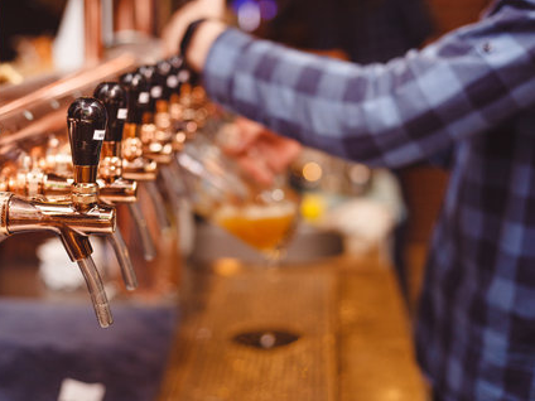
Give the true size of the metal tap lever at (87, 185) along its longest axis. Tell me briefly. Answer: 0.21 meters.
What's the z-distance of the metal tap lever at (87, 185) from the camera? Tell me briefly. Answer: Somewhere near 1.09 meters.
